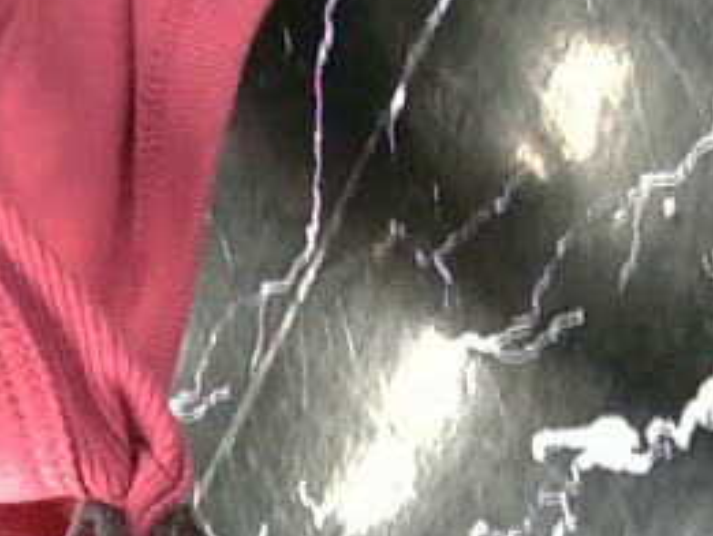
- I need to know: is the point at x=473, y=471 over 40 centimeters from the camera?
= No.
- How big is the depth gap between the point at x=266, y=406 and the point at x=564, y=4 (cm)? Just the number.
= 3.6
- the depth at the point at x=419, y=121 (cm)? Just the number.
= 23.6
